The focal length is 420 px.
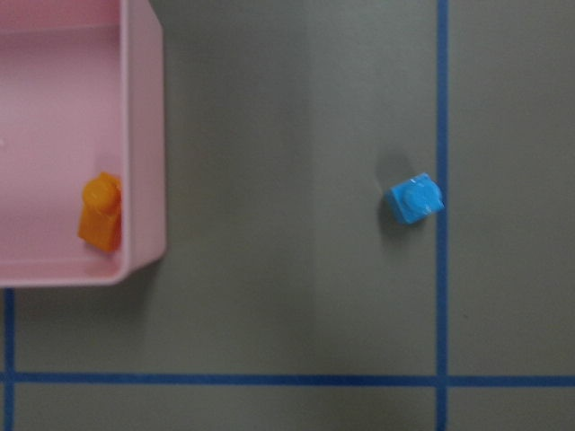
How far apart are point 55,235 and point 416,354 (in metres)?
0.345

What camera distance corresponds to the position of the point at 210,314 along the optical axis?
37.6 cm

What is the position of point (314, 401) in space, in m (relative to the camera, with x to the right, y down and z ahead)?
(0.023, 0.167, 0.369)

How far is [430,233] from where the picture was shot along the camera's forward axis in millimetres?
369

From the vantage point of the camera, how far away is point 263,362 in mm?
373

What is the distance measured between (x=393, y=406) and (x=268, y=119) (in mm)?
279

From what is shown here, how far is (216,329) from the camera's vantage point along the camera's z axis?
1.232 feet

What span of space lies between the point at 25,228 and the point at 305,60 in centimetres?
30.1

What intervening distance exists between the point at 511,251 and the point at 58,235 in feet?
1.341

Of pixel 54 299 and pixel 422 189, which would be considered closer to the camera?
pixel 422 189

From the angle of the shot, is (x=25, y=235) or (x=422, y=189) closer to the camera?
(x=422, y=189)

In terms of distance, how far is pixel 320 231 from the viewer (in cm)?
37.4

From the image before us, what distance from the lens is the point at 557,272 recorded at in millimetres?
363

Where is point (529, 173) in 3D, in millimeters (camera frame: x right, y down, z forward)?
(213, -36, 366)

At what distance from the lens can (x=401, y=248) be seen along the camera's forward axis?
0.370 metres

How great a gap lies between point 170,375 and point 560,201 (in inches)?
14.97

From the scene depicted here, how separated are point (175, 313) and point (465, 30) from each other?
1.202 feet

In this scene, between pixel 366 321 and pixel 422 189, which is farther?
pixel 366 321

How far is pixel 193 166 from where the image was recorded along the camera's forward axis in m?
0.381

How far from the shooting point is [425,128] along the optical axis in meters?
0.372

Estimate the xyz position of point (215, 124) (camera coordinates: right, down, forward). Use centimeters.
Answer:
(-6.7, -8.2, 38.1)
